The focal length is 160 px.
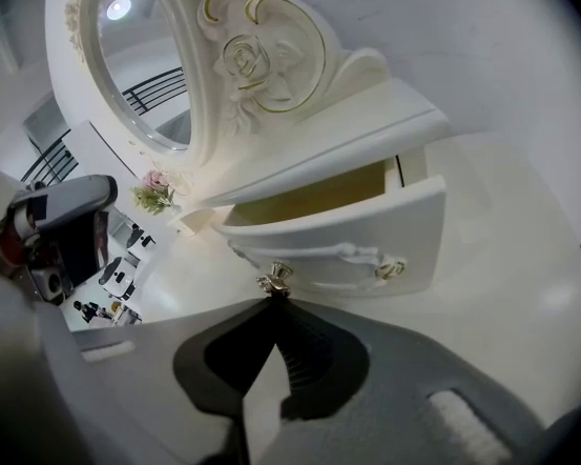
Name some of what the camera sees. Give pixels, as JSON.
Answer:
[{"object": "drawer", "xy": [360, 242]}, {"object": "small metal knob", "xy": [274, 280]}]

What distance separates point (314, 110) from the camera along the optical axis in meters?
0.154

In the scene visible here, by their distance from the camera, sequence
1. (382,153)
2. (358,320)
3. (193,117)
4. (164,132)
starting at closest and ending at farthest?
(382,153) → (358,320) → (193,117) → (164,132)

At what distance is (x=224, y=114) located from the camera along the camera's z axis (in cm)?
19.7

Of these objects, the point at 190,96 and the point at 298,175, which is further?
the point at 190,96

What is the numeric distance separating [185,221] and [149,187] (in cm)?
29.1

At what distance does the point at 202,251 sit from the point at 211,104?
345 millimetres

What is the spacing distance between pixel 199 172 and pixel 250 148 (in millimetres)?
217

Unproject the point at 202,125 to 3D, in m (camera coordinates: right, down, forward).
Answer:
(-0.149, -0.182, 0.214)

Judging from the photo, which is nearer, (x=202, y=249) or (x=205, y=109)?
(x=205, y=109)

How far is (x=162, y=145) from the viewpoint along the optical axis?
354mm

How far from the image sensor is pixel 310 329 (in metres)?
0.074

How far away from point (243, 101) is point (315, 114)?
0.103m

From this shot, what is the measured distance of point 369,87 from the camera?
4.49 inches

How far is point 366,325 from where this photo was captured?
0.069 metres

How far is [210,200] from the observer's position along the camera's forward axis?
0.168 metres

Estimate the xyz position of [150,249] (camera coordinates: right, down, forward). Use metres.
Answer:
(-1.996, 0.283, 1.805)

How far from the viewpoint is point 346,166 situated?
6.3cm
